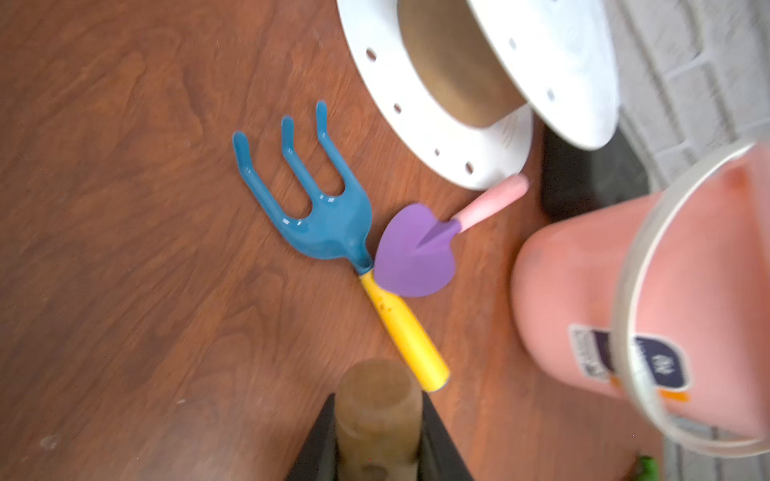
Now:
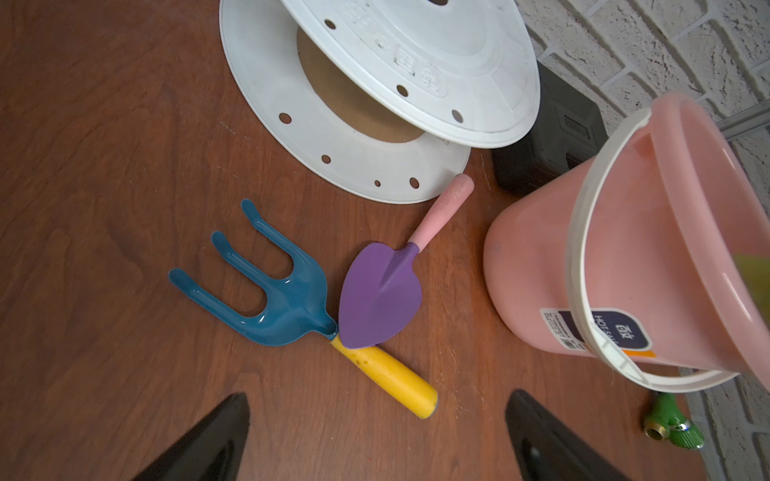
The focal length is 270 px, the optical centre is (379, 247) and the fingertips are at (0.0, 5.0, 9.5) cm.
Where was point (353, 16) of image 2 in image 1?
out of view
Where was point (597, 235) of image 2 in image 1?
[661, 256]
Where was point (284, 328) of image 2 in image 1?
[321, 243]
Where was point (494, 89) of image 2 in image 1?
[584, 91]
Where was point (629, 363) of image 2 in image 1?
[655, 403]
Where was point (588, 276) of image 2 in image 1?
[639, 297]
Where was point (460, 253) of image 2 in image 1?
[494, 253]
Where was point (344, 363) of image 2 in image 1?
[364, 305]
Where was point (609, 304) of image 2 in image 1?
[656, 331]
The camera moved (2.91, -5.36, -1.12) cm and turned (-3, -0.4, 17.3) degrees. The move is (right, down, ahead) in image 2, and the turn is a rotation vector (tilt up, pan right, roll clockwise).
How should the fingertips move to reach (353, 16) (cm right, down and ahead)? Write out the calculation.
In image 1: out of view, so can't triangulate
Estimated depth ~ 16.9 cm
Right of the camera ~ -1.6 cm
Down from the camera ~ -13.6 cm
From the fingertips = (right, down, depth) - fingertips = (-1.6, -13.6, 16.9) - (0.0, 5.0, 9.5) = (-1.6, -18.6, 7.4) cm
Between the fingers? no
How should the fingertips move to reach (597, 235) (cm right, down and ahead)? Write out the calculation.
In image 1: (661, 256)
Lens distortion: small
Without the rotation = (661, 256) rotated by (3, 0.4, -17.3) degrees = (655, 156)
Shift in y = 156 - 235 = -79 px
Pixels from centre = 156 - 247 = -91 px
Depth = (focal length * move down - pixels from centre * move ahead) / shift = (270 * (-5.36) - (-91) * (-1.12)) / (-79) = (-1447.2 - 101.92) / (-79) = -1549.12 / (-79) = 19.6 cm
Right of the camera = (x - centre x) * depth / focal length = (597 - 379) * 19.6 / 270 = 15.8 cm
Down from the camera = (y - centre y) * depth / focal length = (235 - 247) * 19.6 / 270 = -0.9 cm
From the fingertips = (right, down, depth) - fingertips = (15.8, -0.9, 19.6) - (0.0, 5.0, 9.5) = (15.8, -5.9, 10.1) cm
Between the fingers? no
